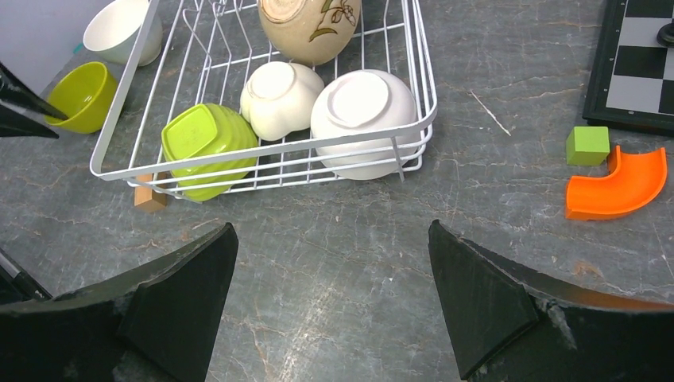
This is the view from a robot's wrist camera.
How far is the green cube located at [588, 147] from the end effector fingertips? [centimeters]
about 25.4cm
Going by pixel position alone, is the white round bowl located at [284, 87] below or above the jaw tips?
above
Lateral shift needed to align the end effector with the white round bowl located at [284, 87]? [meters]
0.051m to the left
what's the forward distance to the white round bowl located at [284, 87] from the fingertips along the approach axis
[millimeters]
about 225mm
